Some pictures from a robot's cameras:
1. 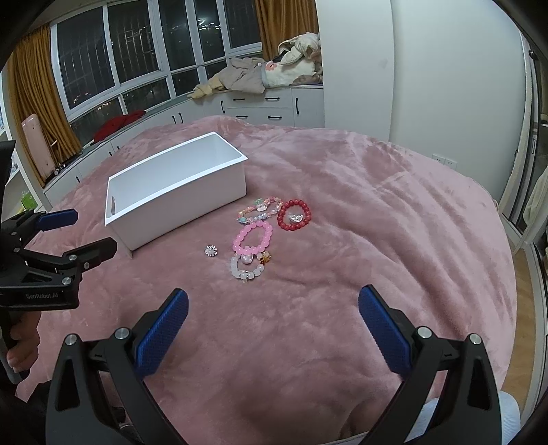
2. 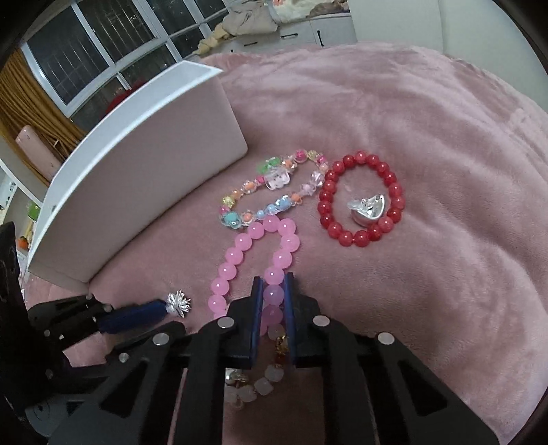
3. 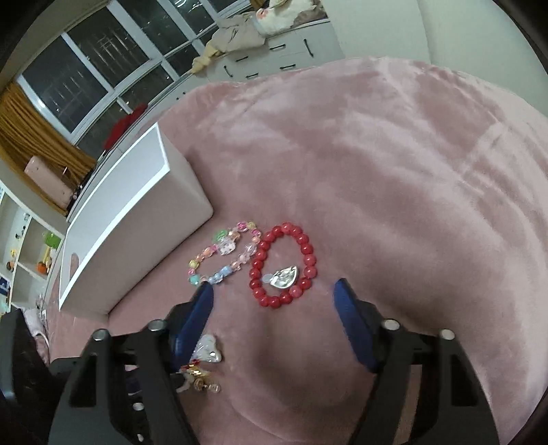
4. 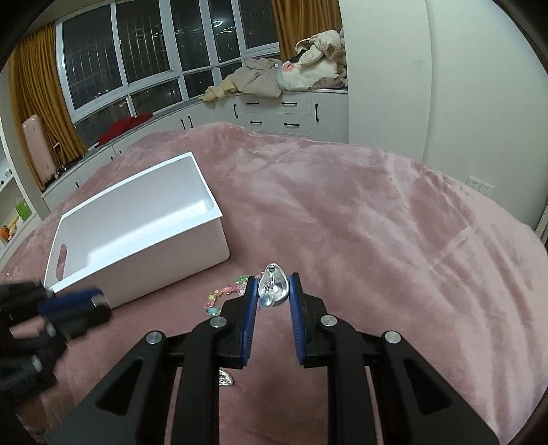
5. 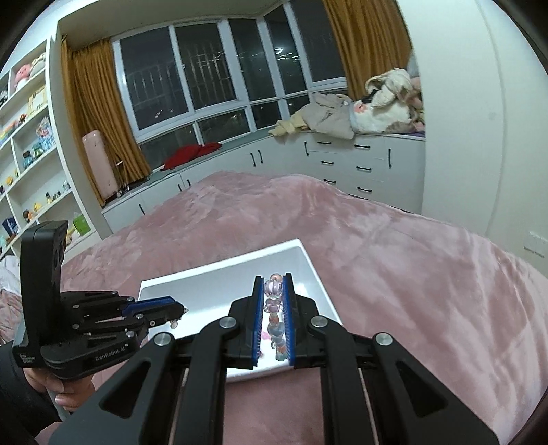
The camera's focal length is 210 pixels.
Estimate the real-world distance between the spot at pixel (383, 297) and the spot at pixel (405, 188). 119.2 cm.
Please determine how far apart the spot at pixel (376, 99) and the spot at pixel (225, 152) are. 124.9 cm.
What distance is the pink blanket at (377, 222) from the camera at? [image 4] 25.6 cm.
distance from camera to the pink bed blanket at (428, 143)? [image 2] 11.5 cm.
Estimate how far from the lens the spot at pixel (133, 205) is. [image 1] 30.1 cm.
